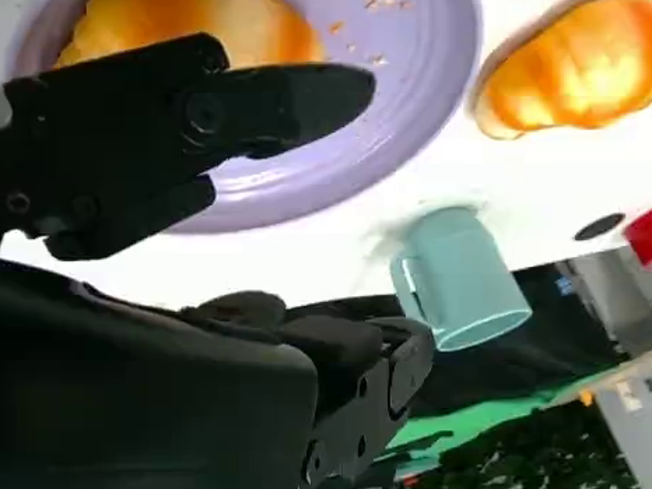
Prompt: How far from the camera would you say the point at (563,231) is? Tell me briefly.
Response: The distance from the camera to the point at (563,231) is 590 millimetres.

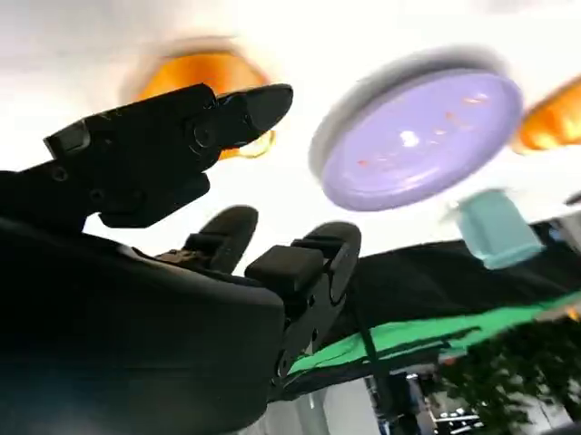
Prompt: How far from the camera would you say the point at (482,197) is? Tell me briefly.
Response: The distance from the camera to the point at (482,197) is 526 millimetres.

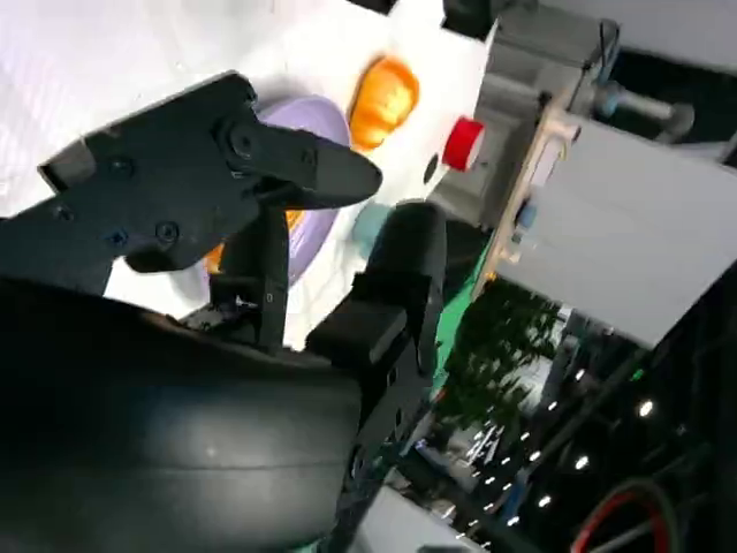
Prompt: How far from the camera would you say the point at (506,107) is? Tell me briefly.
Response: The distance from the camera to the point at (506,107) is 2254 millimetres.

